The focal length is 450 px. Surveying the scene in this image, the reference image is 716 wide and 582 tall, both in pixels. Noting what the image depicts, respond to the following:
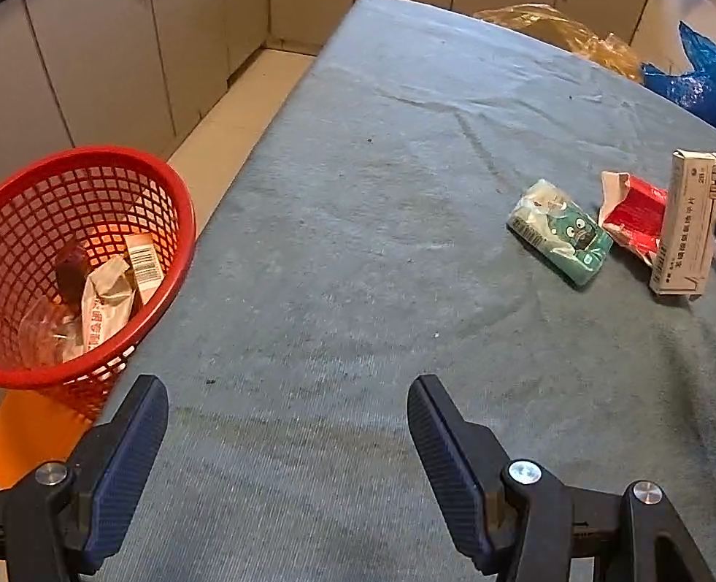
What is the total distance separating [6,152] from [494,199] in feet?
2.734

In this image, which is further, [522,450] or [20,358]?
[20,358]

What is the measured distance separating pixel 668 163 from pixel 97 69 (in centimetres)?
107.5

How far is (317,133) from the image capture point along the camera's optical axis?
1.122 feet

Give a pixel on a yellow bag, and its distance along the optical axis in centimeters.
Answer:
(562, 32), 89.7 centimeters

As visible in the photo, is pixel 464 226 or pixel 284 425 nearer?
pixel 284 425

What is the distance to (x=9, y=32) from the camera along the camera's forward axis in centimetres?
50.8

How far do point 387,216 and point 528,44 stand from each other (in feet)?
1.374

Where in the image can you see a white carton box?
(686, 222)

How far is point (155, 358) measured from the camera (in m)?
0.225

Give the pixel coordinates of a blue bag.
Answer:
(708, 83)

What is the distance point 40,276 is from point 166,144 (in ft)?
3.409

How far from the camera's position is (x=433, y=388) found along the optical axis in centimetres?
10.9

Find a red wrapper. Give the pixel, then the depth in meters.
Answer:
(635, 211), 0.323 meters

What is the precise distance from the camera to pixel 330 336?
251mm

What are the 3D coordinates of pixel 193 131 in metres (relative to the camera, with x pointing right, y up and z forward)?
(-0.541, 0.535, 1.366)

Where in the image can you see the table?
[365, 291]

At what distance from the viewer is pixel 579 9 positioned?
1.234 metres

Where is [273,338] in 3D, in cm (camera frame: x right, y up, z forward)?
(-4.6, -2.6, 24.4)

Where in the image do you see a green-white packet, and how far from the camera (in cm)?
(558,233), 30.1 cm

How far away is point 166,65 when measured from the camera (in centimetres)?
105.7

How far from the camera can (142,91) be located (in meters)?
1.002

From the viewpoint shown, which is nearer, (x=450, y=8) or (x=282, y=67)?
(x=450, y=8)
